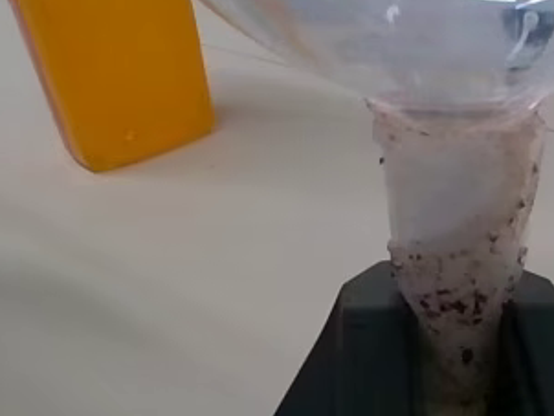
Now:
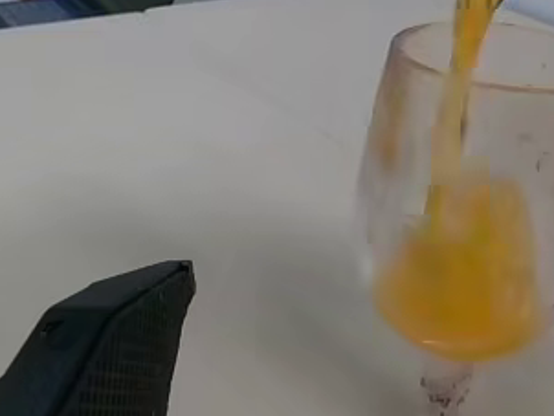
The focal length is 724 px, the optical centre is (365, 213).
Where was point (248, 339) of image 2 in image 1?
[78, 311]
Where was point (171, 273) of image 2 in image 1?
on the gripper
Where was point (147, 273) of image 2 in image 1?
on the gripper
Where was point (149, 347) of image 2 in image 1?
on the gripper
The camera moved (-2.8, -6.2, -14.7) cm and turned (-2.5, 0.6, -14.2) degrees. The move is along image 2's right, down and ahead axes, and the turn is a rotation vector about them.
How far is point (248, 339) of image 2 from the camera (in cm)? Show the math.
Match in image 1: (78, 311)
Lens distortion: small
With the camera's turn undone = (78, 311) rotated by (2.5, -0.6, 14.2) degrees = (59, 205)
Disparity in x = 59 - 248 = -189 px
Pixels from centre = 59 - 365 = -306 px
Depth = (focal length * move right - pixels from centre * move ahead) / disparity = (724 * (-2.8) - (-306) * (-14.7)) / (-189) = (-2027.2 - 4498.2) / (-189) = -6525.4 / (-189) = 34.5 cm
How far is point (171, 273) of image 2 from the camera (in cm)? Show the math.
Match in image 1: it moves with the camera, so can't triangulate
Depth ≈ 9.7 cm
